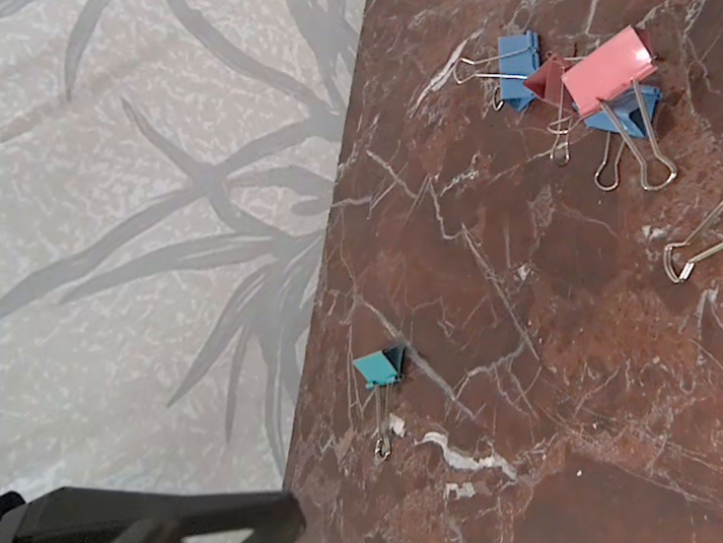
Prompt: What's the camera's distance to point [478, 82]?
Response: About 21.2 in

Prompt: distance from camera to point [84, 38]?
Response: About 30.0 in

Prompt: How far would I have to move to get from point [495, 116] to point [315, 14] in a straight line?
Response: About 16.7 in

Prompt: Are the camera and point [495, 116] separated by more than 9 in? Return a boolean.
Response: True

Prompt: am i right that point [371, 317] is further from camera than point [315, 14]
Return a boolean.
Response: False

Prompt: How far into the scene is point [551, 64], counting from the camera?
Response: About 17.4 in

Prompt: Quick one: depth of point [121, 3]?
Response: About 30.5 in

